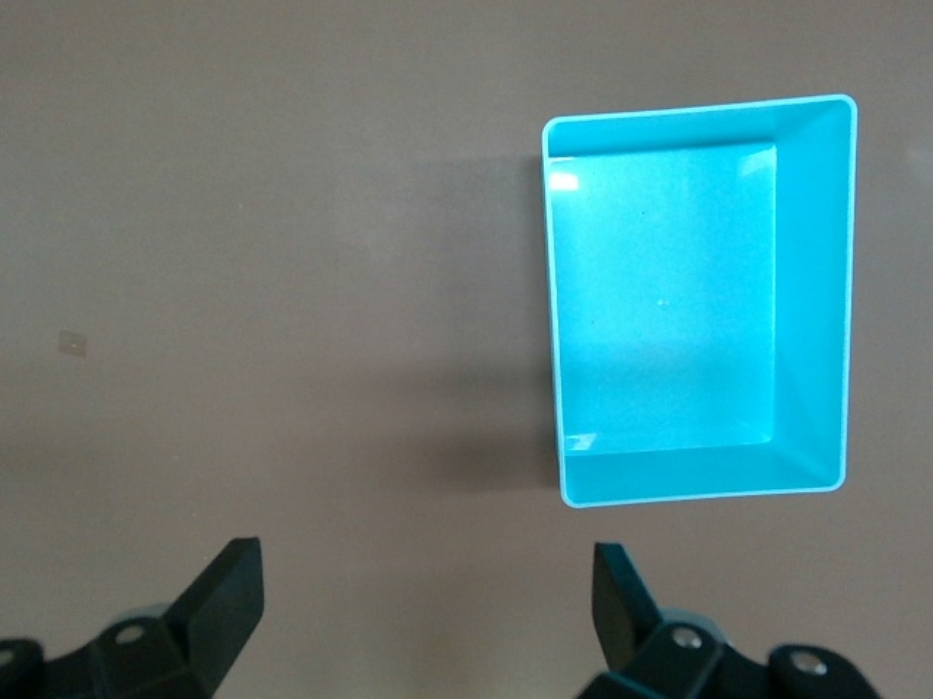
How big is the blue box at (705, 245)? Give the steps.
True span ≈ 32.1 cm
Endpoints: (698, 108), (718, 496)
Apparent span = √((718 − 698)² + (496 − 108)²) = 389 px
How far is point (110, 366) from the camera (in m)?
0.578
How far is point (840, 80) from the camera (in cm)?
52.4
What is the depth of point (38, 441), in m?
0.592
